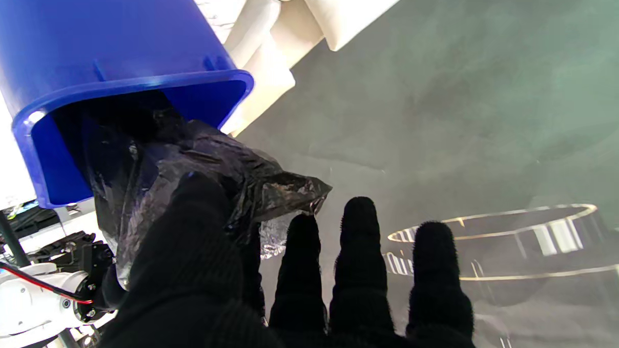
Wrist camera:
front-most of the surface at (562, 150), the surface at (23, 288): the surface at (23, 288)
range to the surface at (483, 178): 518 mm
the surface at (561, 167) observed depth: 441 mm
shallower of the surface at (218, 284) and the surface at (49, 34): the surface at (218, 284)
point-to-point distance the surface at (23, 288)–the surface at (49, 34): 396 mm
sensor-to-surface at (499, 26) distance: 460 mm
